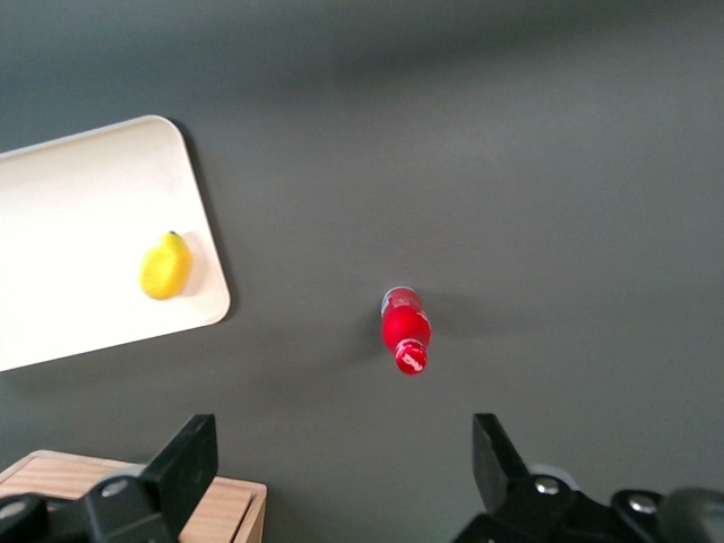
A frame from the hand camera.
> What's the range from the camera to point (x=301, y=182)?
52.9 cm
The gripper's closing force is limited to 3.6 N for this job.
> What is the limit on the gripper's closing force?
The closing force is limited to 3.6 N.
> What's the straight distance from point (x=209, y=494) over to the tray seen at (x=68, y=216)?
40.4 cm
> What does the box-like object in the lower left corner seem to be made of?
Light brown wood
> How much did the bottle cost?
The photo doesn't show a price, so I can't tell what the bottle cost.
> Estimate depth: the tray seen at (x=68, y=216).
53.9 cm
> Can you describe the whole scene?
A small red bottle sits on a plain grey surface, with a pale tray holding a yellow fruit to its left. A wooden object is partly visible at the lower left, and two black gripper fingers reach in from the bottom edge.
